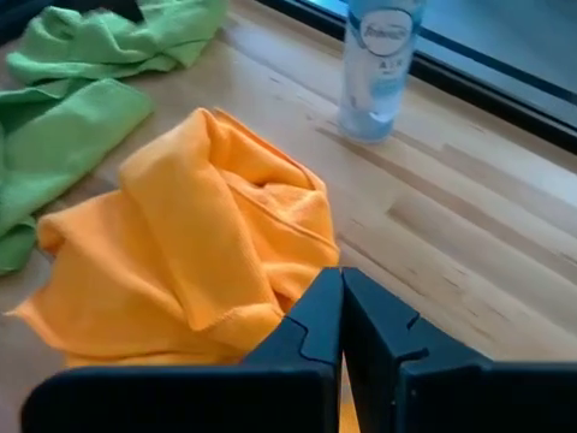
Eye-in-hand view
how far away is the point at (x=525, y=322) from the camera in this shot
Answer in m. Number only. 0.304
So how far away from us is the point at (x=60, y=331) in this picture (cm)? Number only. 30.1
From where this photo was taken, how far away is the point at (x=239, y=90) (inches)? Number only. 17.9
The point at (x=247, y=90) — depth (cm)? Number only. 45.4
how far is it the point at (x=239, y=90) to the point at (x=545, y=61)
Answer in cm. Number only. 191.4
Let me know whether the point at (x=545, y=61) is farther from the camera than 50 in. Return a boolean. True
